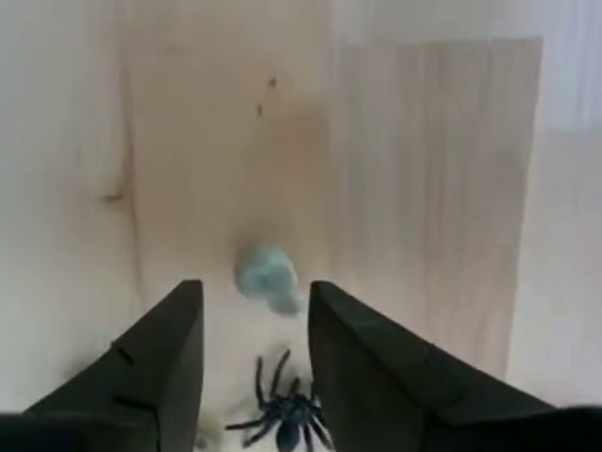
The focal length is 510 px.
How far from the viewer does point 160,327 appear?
0.261 feet

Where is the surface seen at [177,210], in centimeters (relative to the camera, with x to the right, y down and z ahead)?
(-2.9, -0.4, 11.4)

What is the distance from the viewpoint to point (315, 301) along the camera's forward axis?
0.337 feet

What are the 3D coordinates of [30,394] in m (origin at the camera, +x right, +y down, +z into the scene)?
(-0.071, 0.045, 0.124)

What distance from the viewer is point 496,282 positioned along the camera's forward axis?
0.13m

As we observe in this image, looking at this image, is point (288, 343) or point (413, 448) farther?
point (288, 343)

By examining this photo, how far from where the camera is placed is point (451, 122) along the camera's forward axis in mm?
115

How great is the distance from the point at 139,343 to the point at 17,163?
0.06 meters

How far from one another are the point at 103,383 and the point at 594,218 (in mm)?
111

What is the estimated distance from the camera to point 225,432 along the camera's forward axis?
0.431 feet

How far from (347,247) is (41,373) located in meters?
0.08

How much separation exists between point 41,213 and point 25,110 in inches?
0.94

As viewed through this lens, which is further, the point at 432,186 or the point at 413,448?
the point at 432,186

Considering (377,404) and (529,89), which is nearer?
(377,404)

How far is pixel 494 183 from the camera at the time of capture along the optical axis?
0.12 meters

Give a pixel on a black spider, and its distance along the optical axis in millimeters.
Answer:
[280, 412], 129 millimeters

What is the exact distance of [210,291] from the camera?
0.395ft

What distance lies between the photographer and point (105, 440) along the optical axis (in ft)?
0.12
